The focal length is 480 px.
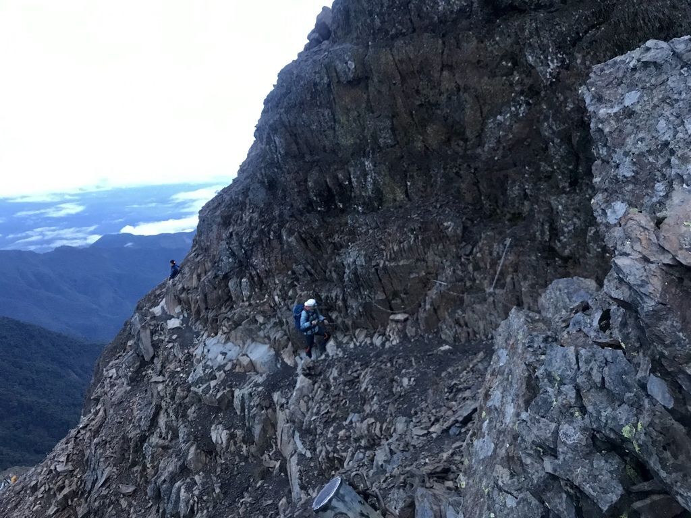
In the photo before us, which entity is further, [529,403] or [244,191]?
[244,191]

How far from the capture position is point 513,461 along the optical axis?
7.91 m

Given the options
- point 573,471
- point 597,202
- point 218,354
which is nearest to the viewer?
point 573,471

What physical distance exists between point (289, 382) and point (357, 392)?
375cm

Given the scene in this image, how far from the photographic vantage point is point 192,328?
26.2 meters

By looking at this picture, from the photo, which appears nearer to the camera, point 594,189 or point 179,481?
point 594,189

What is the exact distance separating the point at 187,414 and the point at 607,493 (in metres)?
19.6

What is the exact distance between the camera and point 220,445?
2005 cm

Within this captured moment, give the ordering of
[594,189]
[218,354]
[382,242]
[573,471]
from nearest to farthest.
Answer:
[573,471] → [594,189] → [382,242] → [218,354]

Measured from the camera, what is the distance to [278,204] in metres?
23.2

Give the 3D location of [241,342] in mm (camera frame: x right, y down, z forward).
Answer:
(-4917, 3962, 22562)

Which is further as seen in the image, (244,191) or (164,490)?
(244,191)

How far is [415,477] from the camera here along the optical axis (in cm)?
1123

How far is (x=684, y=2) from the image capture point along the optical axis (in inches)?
520

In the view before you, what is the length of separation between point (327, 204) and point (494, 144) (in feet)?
25.3

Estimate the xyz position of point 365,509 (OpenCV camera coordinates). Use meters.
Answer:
(0.46, 5.82, 11.10)

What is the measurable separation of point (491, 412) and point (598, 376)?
125 inches

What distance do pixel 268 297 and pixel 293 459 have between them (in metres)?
8.10

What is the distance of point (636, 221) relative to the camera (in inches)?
249

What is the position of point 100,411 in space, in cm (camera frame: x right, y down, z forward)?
(-1432, 892, 2792)

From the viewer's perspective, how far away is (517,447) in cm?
784

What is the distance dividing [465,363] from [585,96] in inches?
360

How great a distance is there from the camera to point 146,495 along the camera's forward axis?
70.5ft
